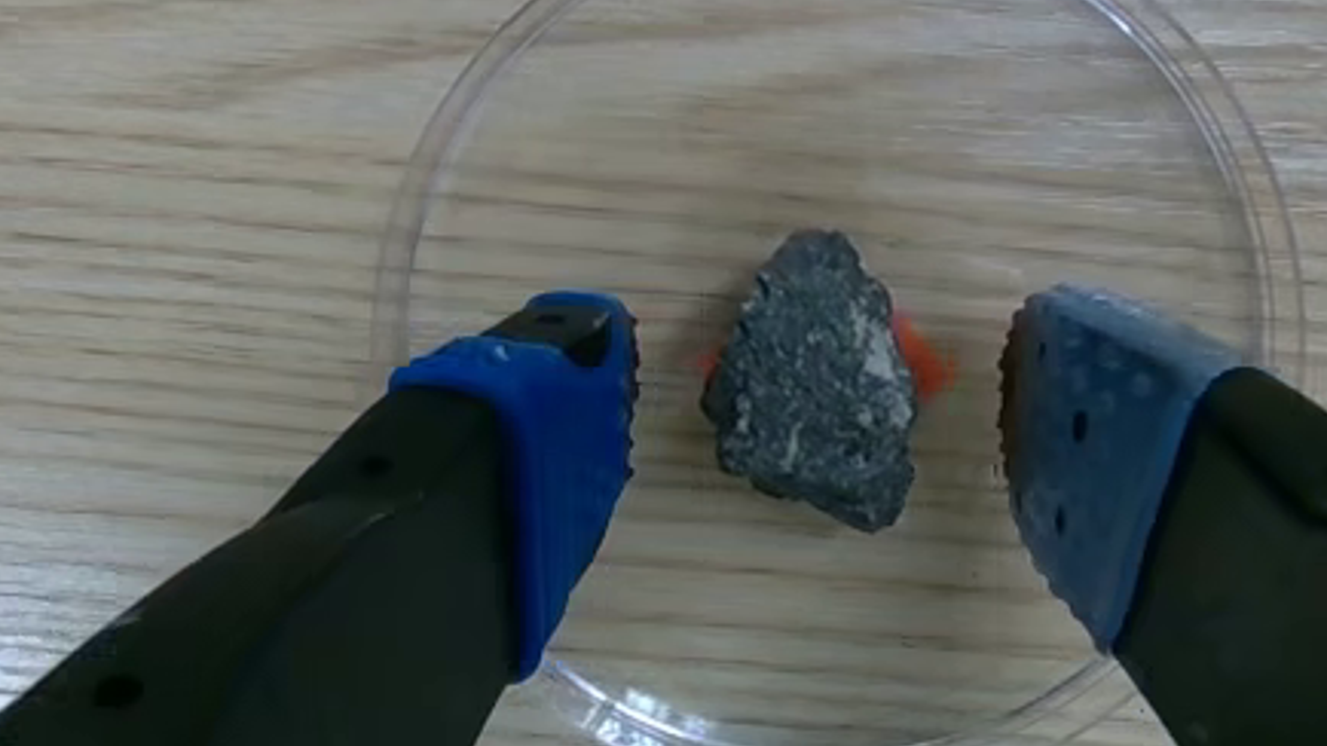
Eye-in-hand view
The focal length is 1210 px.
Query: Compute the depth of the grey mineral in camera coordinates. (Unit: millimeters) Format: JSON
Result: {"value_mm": 108}
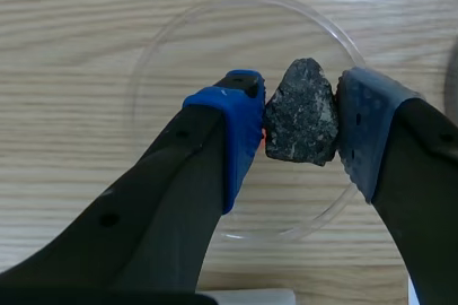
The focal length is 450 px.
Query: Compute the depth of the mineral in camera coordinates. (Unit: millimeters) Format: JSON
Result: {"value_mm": 134}
